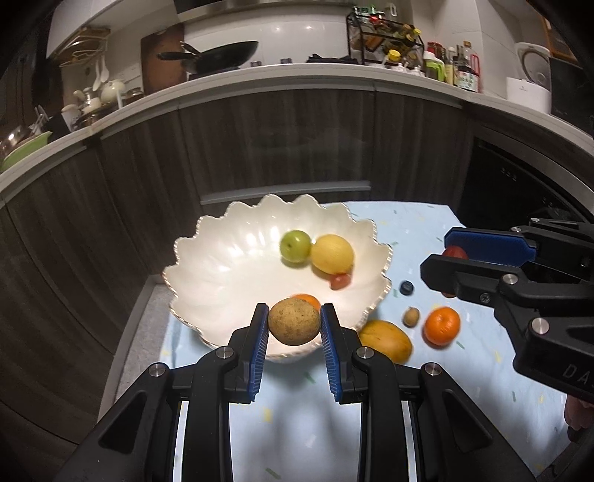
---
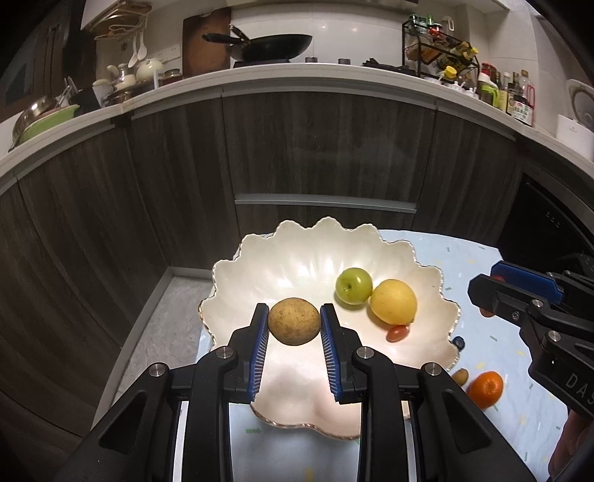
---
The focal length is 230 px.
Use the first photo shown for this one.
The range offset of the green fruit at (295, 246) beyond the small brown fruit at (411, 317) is 74 mm.
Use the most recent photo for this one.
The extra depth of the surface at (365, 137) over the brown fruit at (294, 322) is 435 mm.
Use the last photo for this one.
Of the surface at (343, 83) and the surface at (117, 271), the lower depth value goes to the surface at (343, 83).
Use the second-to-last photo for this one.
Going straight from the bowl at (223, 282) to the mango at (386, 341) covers 230 mm.
